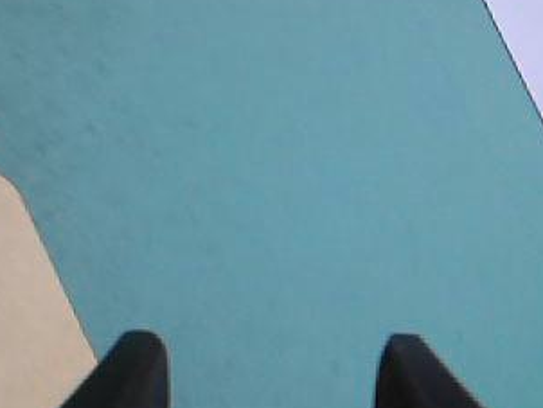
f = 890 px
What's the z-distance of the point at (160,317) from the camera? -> Roughly 371 millimeters from the viewpoint.
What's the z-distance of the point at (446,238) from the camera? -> Roughly 480 millimeters from the viewpoint.
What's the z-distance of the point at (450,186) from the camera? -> Roughly 483 millimeters from the viewpoint.
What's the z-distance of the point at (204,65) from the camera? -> Roughly 383 millimeters from the viewpoint.
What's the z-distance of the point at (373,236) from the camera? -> Roughly 447 millimeters from the viewpoint.
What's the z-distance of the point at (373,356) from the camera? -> Roughly 446 millimeters from the viewpoint.
